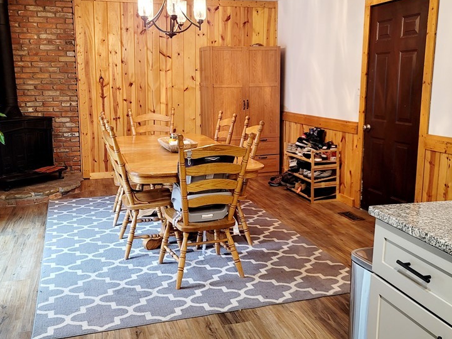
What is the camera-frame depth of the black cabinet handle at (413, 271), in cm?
148.6
